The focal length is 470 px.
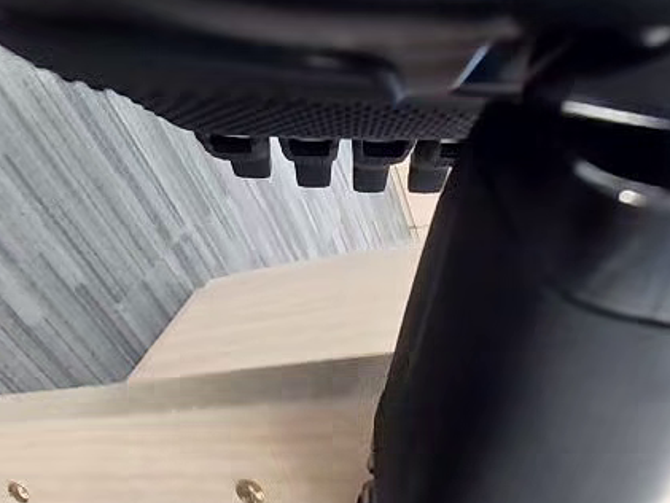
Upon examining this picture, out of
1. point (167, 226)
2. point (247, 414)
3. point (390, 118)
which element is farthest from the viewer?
point (167, 226)

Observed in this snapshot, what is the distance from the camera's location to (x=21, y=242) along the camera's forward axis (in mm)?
846

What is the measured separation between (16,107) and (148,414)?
964 mm

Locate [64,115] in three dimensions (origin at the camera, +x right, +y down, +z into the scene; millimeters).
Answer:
(-538, -271, 966)

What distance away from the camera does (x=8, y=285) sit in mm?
814

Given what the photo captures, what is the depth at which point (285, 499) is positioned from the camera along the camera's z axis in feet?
0.399

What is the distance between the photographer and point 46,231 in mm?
891

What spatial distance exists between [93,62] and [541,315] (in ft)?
0.185

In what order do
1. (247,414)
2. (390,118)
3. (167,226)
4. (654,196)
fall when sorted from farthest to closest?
(167,226), (247,414), (390,118), (654,196)

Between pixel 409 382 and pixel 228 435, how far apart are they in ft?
0.236

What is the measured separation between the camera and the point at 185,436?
125 millimetres

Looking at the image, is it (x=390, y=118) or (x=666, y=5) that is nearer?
(x=666, y=5)

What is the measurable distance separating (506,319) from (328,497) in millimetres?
87

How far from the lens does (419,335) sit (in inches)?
2.48

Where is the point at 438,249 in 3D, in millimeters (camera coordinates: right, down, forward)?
(13, 0, 60)

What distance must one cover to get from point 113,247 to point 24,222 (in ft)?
0.609

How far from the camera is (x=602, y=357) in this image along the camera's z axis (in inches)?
1.80

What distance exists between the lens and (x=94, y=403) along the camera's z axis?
142mm

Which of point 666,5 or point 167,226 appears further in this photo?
point 167,226

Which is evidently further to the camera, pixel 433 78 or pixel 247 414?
pixel 247 414

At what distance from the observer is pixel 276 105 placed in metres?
0.063

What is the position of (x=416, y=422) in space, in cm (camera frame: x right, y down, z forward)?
(1.1, 2.2, 6.1)

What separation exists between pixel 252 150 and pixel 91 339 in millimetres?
942
